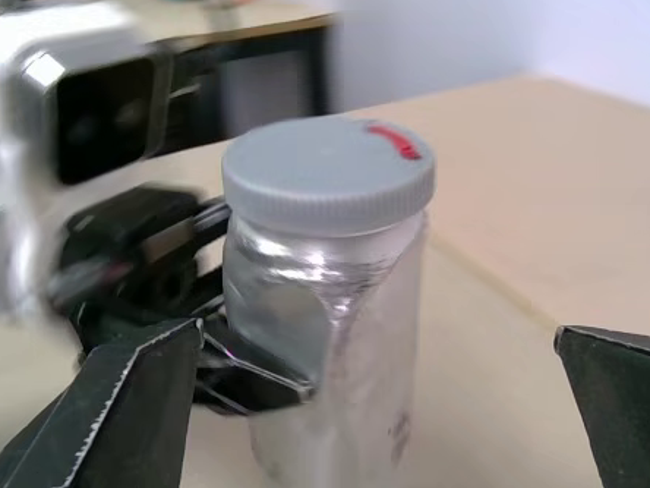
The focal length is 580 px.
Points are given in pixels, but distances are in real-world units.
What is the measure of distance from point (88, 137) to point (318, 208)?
8.9cm

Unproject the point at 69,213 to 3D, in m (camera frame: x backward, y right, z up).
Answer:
(-0.187, -0.082, 0.010)

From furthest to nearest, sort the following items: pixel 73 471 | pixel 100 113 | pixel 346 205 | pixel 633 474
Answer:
pixel 100 113, pixel 346 205, pixel 633 474, pixel 73 471

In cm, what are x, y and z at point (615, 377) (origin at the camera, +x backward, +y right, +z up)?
(-8.3, 4.2, -1.9)

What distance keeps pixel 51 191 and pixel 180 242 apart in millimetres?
42

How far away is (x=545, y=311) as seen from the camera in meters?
0.36

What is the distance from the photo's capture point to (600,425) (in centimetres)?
8.6

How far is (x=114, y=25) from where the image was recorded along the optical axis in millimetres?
173

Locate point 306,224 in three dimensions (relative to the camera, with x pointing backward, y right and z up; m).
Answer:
(-0.132, -0.004, 0.004)

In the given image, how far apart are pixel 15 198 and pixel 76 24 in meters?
0.06

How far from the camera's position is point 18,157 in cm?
17.2

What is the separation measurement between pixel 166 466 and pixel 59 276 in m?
0.12

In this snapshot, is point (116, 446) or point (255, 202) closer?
point (116, 446)

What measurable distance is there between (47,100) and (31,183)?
0.03m

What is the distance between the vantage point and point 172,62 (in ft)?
0.62

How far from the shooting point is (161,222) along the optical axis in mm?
190

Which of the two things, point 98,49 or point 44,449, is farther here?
point 98,49

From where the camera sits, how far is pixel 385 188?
0.434 feet

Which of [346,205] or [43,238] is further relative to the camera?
[43,238]

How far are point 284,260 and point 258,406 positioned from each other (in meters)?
0.04

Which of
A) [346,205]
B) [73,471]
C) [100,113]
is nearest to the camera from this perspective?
[73,471]

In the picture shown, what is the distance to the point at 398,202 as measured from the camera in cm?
13.4

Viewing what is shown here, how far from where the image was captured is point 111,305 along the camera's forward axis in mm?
180
